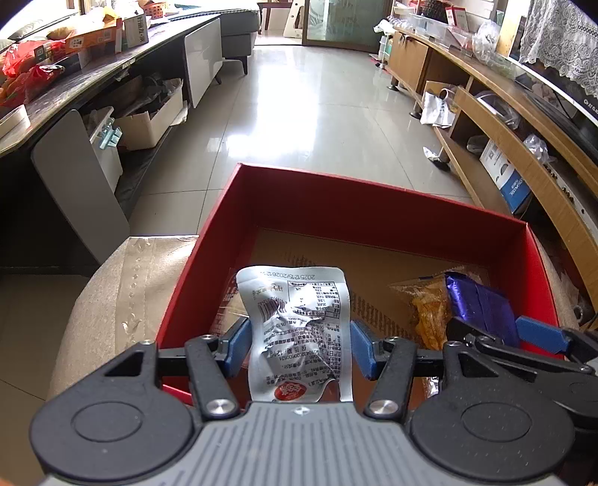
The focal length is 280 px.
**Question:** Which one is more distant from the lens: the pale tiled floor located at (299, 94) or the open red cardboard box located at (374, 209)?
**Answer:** the pale tiled floor

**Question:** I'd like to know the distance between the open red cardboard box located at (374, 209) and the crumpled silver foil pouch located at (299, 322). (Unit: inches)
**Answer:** around 5.1in

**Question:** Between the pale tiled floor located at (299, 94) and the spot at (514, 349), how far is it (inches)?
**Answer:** around 50.3in

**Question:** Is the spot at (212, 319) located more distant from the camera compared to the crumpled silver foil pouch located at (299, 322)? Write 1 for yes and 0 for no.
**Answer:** 1

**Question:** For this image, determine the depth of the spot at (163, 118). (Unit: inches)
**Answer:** around 23.4in

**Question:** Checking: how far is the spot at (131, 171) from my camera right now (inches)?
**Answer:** around 20.6in

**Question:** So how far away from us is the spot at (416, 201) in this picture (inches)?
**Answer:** around 8.3in

